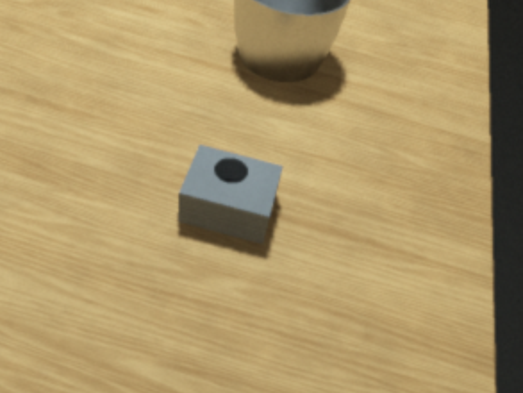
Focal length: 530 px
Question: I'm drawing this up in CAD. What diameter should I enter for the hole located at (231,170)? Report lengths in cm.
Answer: 2.8 cm

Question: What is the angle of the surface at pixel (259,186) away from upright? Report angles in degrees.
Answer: 90 deg

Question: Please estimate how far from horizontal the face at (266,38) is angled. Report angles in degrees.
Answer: 84 deg

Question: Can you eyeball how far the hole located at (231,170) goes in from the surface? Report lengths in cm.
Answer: 2.7 cm

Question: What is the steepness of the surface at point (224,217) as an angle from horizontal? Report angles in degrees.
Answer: 90 deg

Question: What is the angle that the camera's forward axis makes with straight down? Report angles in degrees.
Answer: 40 deg

